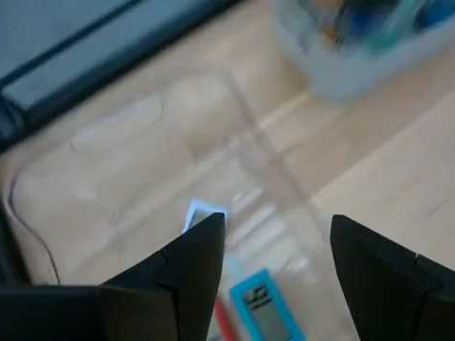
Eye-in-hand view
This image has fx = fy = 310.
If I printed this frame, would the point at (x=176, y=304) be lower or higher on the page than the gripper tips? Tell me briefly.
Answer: The point at (x=176, y=304) is lower in the frame.
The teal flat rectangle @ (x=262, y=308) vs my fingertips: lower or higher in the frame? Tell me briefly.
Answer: The teal flat rectangle @ (x=262, y=308) is lower in the frame.
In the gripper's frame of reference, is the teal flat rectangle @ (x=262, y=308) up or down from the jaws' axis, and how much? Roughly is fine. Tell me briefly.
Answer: You'd move 127 millimeters down.
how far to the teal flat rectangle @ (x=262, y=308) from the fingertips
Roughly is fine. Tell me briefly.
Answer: That's about 158 millimeters.
